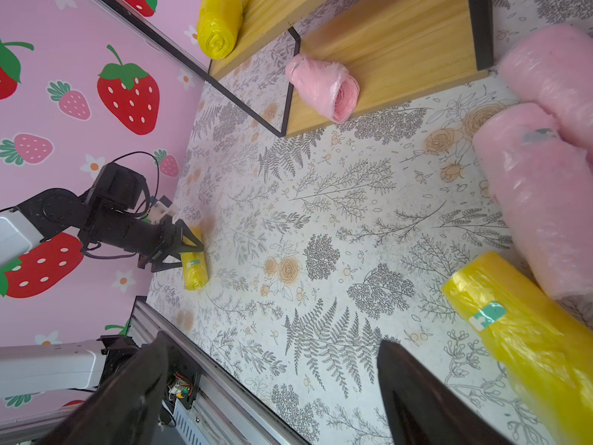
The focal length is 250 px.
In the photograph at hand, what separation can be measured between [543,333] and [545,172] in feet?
0.35

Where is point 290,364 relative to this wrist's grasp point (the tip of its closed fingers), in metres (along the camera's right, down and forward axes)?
(-0.001, 0.135, 0.257)

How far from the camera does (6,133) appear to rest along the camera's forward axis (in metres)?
0.49

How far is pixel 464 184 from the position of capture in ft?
0.92

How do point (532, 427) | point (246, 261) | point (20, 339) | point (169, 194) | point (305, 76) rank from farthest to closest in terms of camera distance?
1. point (169, 194)
2. point (20, 339)
3. point (246, 261)
4. point (305, 76)
5. point (532, 427)

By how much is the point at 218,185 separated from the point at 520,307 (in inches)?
21.31

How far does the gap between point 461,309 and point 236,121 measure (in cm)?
56.0

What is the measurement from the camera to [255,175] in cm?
50.5

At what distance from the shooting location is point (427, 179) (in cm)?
30.4

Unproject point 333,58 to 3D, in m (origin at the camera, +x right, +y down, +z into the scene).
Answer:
(0.060, -0.259, 0.428)

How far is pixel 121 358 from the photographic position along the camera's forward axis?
0.40 meters

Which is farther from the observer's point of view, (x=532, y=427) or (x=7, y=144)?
(x=7, y=144)

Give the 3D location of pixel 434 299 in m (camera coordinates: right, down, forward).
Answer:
(0.138, 0.073, 0.273)

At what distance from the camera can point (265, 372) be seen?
0.37 meters

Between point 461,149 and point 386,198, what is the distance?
0.289ft

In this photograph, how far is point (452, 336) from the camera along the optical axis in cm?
25.7

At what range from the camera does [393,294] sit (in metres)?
0.30

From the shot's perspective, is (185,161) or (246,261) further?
(185,161)

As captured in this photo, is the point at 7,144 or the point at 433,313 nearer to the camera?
the point at 433,313

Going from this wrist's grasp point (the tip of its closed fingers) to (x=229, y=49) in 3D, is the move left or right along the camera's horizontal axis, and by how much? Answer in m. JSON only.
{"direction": "left", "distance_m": 0.074}

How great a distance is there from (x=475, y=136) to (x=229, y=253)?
0.41m

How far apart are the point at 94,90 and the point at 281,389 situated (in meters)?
0.80

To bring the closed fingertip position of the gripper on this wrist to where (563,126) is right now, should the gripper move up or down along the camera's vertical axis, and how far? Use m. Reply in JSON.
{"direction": "up", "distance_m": 0.119}

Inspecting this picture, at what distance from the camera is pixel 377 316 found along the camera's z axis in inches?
11.82

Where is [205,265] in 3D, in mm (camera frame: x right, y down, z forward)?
(-199, 86, 518)

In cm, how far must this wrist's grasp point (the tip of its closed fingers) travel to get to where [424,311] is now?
23.0

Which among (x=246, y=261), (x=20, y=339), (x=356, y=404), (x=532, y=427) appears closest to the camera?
(x=532, y=427)
